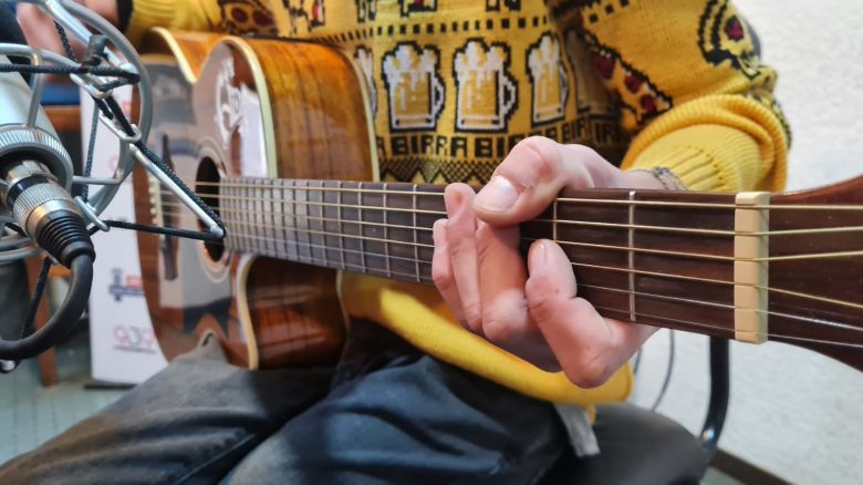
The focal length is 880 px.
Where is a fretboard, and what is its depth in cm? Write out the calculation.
Position in the image: (591, 231)
Opposite edges: (219, 209), (732, 262)
Size in the image = √((732 - 219)² + (262 - 209)²) = 516 px
Actual size ≈ 21.7 cm
Depth = focal length · actual size / size in the image = 880 · 21.7 / 516 = 37.0 cm
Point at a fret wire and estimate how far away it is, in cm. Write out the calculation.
Position in the image: (631, 257)
Opposite edges: (631, 191), (632, 320)
Size in the image = √((632 - 631)² + (320 - 191)²) = 129 px
Actual size ≈ 5.3 cm
Depth = focal length · actual size / size in the image = 880 · 5.3 / 129 = 36.2 cm
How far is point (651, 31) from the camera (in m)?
0.533
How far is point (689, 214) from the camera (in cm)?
34.1
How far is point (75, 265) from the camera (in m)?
0.275
